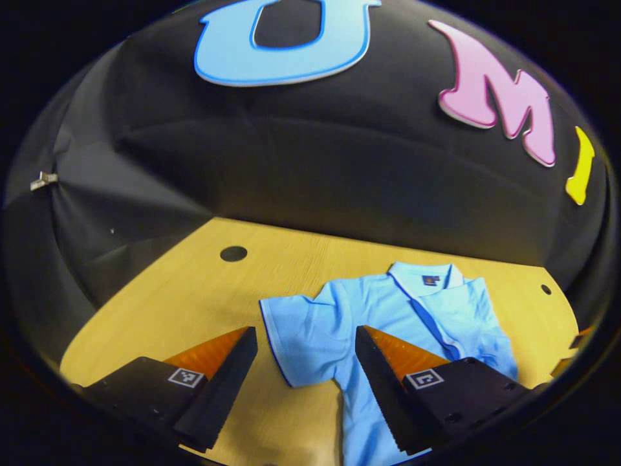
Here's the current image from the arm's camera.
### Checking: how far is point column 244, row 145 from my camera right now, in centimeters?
Around 31.6 centimeters.

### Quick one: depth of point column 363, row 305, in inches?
Around 11.1 inches.

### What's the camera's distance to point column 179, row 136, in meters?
Around 0.300 meters.

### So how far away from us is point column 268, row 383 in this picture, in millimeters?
Around 160 millimeters.

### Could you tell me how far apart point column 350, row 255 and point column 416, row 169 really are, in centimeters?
Around 21.1 centimeters.

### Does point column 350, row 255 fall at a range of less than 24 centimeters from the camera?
No.

